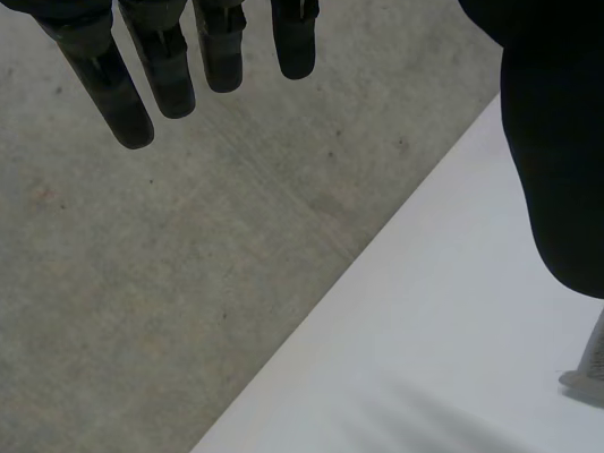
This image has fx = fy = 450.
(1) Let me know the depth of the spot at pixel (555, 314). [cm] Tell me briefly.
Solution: 32.6 centimeters from the camera.
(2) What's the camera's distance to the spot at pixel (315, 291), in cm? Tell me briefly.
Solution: It's roughly 72.9 centimeters from the lens.
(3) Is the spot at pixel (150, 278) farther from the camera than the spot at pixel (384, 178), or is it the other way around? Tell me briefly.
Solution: The spot at pixel (384, 178) lies farther out.
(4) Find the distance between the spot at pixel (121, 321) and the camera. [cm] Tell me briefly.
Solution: 63.7 centimeters or so.
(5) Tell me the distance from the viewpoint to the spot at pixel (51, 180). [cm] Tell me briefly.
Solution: It's 61.6 centimeters away.
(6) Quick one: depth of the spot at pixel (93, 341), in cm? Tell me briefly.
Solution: About 62.4 centimeters.
